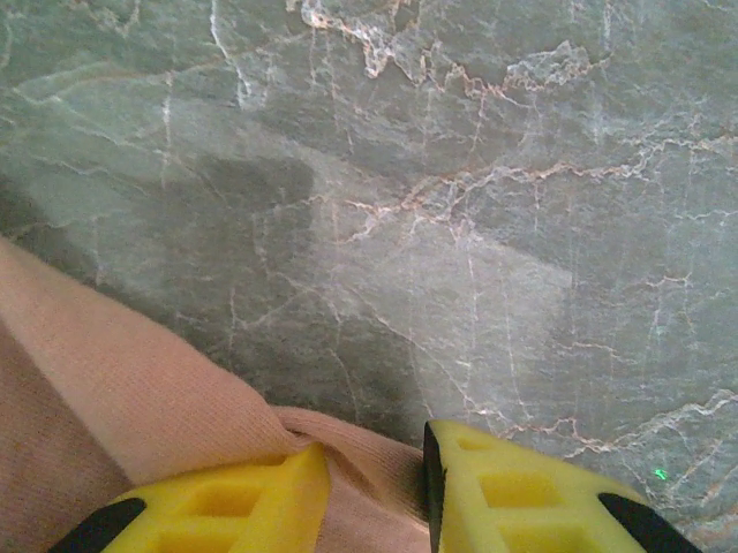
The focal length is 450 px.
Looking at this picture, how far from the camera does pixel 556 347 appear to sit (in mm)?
107

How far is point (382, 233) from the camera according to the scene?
92mm

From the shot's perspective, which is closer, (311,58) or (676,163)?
(311,58)

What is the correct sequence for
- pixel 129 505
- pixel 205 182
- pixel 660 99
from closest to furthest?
pixel 129 505
pixel 205 182
pixel 660 99

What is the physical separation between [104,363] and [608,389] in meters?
0.11

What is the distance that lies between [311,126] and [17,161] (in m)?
0.05

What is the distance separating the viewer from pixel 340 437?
0.274 ft

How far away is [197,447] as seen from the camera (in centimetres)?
7.1

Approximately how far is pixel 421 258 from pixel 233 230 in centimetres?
3.8

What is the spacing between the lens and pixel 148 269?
81 millimetres

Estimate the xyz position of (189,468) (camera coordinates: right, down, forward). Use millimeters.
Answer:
(-27, 30, 71)

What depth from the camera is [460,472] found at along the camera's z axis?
0.07 meters

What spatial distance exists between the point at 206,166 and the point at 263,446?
0.05 metres

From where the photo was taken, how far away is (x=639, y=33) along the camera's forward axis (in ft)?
0.33

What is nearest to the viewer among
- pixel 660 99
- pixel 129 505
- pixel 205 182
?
pixel 129 505

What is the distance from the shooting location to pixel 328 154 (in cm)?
8.7

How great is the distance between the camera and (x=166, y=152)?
0.08 metres

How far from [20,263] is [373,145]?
6.4 centimetres

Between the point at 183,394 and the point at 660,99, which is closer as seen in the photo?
the point at 183,394

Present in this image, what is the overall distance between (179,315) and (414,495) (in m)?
0.06

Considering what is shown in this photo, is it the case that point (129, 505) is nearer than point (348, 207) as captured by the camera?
Yes

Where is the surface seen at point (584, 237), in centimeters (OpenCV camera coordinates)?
(5.1, -0.9, 10.5)

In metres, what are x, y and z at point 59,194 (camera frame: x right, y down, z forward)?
(-0.051, -0.014, 0.076)
